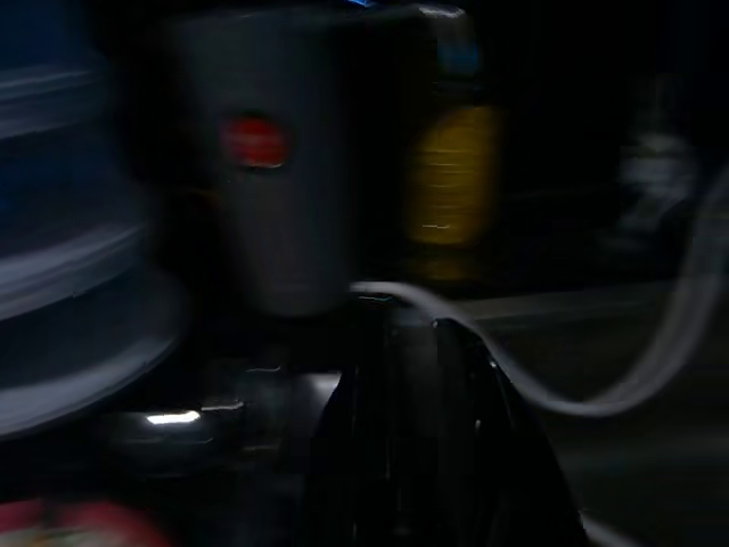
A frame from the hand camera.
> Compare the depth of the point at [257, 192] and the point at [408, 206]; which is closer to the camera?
the point at [257, 192]
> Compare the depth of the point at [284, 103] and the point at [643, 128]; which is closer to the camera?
the point at [284, 103]
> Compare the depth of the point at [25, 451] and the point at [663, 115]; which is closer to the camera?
the point at [25, 451]
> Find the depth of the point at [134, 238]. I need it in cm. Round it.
roughly 33 cm
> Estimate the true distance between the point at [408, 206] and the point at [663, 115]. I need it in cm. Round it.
roughly 23 cm
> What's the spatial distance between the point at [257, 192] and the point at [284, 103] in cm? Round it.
roughly 6 cm
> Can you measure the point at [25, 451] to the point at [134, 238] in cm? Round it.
roughly 15 cm
